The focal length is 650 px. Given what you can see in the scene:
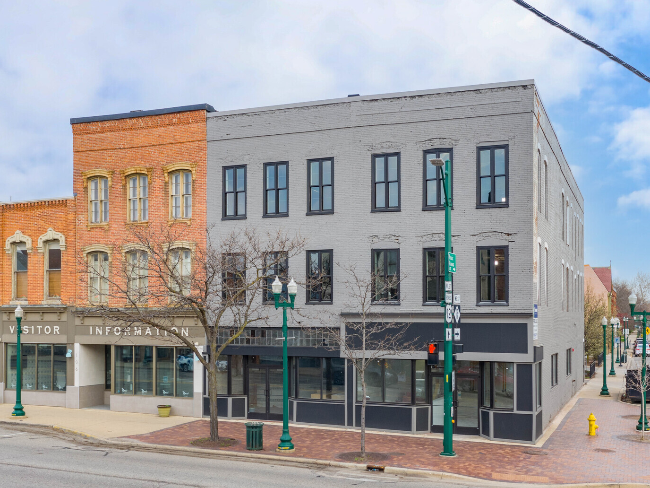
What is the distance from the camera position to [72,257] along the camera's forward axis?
28583 mm

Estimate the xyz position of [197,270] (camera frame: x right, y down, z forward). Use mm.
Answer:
(-4852, 1007, 25091)

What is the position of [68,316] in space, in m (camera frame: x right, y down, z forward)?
(-11.01, 3.11, 28.38)

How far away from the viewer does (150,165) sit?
27.1 metres

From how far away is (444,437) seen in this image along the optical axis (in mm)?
18212

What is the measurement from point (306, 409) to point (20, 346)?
41.0 feet

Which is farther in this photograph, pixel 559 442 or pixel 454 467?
pixel 559 442

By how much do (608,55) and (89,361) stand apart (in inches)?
1029

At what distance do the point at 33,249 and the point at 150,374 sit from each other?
8.16 m

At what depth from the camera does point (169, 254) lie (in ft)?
76.0

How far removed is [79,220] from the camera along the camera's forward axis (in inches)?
1121

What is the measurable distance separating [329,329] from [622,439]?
10435mm

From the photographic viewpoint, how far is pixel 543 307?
2289 centimetres

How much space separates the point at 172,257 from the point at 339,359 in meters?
8.07

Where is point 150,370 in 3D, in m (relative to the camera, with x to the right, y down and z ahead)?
(-7.16, 5.21, 26.93)

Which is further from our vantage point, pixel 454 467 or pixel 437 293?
pixel 437 293

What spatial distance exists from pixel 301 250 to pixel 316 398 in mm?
5371

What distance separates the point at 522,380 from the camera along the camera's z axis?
20530 mm

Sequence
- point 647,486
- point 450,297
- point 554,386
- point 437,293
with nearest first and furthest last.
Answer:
point 647,486, point 450,297, point 437,293, point 554,386

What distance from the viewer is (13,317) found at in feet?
97.2

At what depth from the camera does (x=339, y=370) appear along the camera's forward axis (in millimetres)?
23185

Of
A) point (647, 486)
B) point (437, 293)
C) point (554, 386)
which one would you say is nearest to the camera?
point (647, 486)

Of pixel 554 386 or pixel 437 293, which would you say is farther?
pixel 554 386
